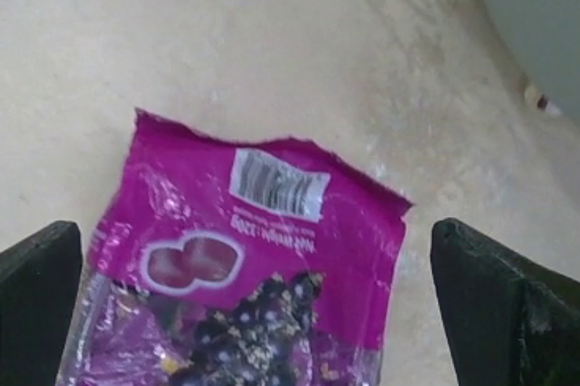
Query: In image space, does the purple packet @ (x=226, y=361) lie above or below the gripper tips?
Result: Below
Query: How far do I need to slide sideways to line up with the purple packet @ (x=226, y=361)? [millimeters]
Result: Left by 12 millimeters
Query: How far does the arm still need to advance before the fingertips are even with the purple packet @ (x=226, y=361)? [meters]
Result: Around 0.014 meters
